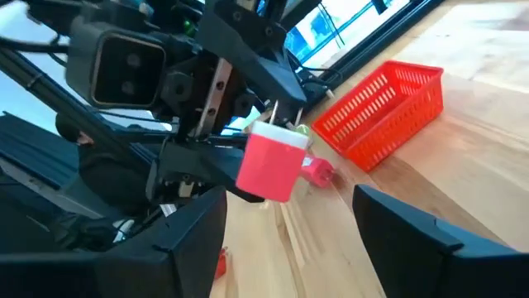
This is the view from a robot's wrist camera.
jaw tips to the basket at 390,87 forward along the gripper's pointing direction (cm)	31.9
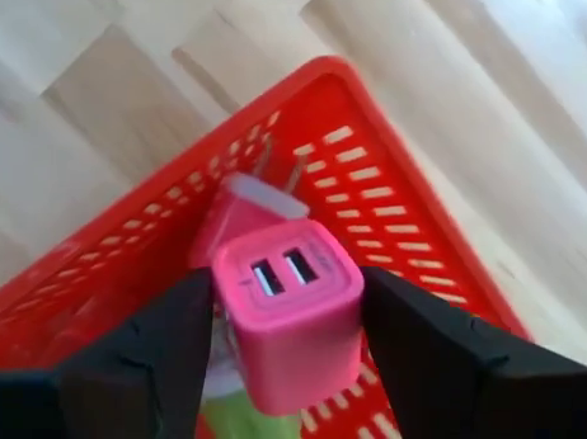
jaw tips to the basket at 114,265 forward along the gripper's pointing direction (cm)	3.5
